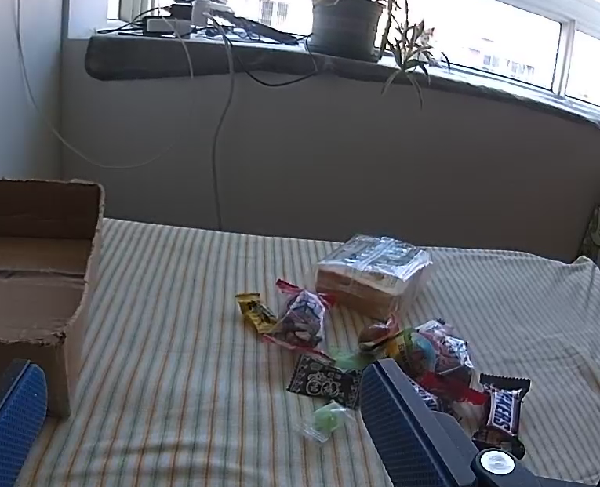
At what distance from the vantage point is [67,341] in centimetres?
23.4

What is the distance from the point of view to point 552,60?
1648 millimetres

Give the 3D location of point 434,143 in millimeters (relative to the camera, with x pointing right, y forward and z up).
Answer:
(261, 887, 187)

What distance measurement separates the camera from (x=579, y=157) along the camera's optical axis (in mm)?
953

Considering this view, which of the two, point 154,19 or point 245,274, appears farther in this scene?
point 154,19

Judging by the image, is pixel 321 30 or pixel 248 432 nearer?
pixel 248 432

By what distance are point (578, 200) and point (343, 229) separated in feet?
1.94

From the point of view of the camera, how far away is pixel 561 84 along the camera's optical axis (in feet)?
5.47

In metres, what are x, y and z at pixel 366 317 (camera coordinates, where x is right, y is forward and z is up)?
(0.061, 0.427, -0.065)

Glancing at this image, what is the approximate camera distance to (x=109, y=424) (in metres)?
0.26

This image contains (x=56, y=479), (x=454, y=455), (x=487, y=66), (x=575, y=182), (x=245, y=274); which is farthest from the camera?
(x=487, y=66)

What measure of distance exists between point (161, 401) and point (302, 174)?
2.077ft

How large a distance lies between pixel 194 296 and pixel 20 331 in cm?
15.2

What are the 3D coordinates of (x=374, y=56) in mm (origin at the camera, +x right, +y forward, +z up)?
(152, 863, 350)

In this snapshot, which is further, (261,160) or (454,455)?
(261,160)

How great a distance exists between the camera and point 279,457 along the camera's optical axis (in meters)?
0.27

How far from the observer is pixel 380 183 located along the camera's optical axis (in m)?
0.90

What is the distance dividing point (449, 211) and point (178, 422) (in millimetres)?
797

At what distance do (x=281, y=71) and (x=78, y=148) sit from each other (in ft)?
1.29

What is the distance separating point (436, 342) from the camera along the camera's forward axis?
357mm

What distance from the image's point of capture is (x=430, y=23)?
153.1cm

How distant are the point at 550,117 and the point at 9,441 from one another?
3.487 ft

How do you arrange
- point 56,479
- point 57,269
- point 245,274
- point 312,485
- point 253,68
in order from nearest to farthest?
point 56,479, point 312,485, point 57,269, point 245,274, point 253,68
